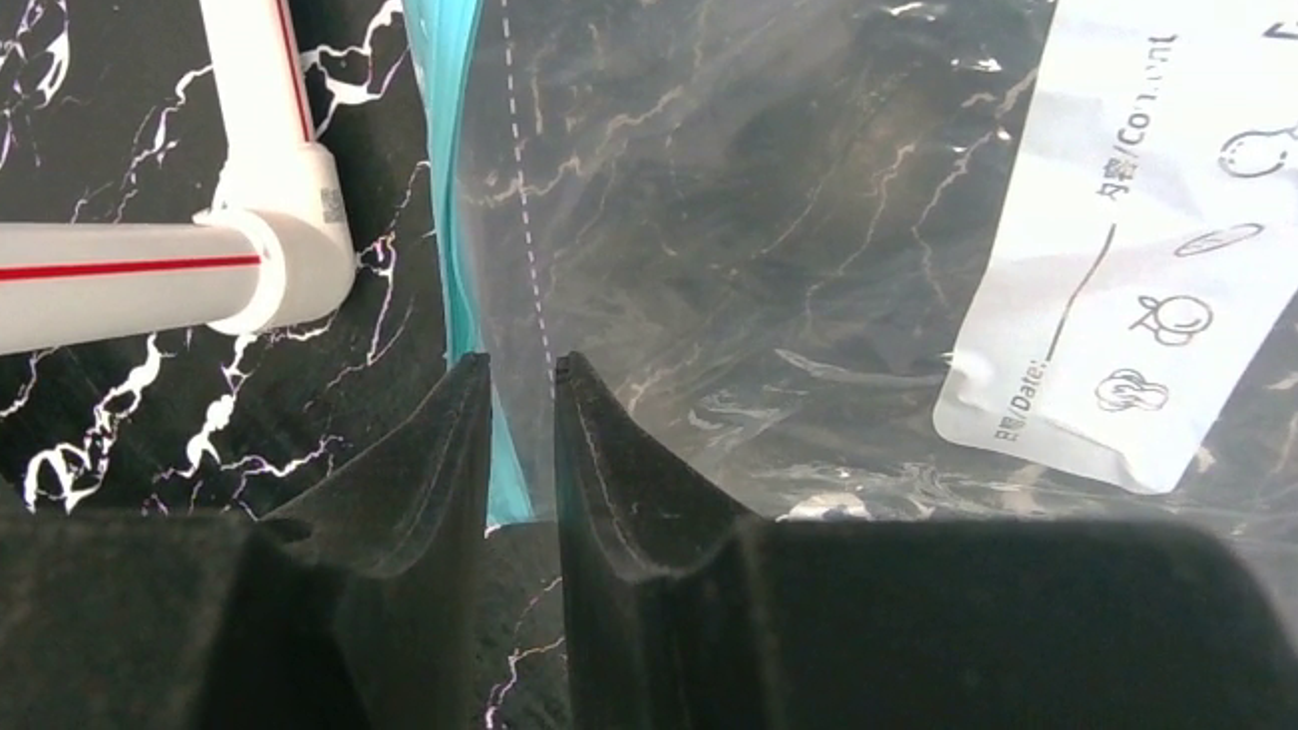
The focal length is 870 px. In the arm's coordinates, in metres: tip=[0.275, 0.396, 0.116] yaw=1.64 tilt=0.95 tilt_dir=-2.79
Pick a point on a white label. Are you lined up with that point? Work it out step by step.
White label: pixel (1195, 162)
Going straight down, the gripper lands at: (645, 334)
Gap right in the image ≈ 0.129 m
Gap up in the image ≈ 0.041 m
Image right, in the arm's axes = (cos(yaw), sin(yaw)) = (cos(1.64), sin(1.64)) = (-0.069, 0.998)
Image up, in the arm's axes = (-sin(yaw), cos(yaw)) = (-0.998, -0.069)
Move = gap right * image right + gap up * image up = 0.129 * (-0.069, 0.998) + 0.041 * (-0.998, -0.069) = (-0.050, 0.126) m
Goal = tip + move = (0.275, 0.396) + (-0.050, 0.126) = (0.225, 0.522) m
Distance to move = sqrt((-0.050)^2 + 0.126^2) = 0.136 m
Lined up (within 0.02 m)? 0.136 >= 0.02, so no
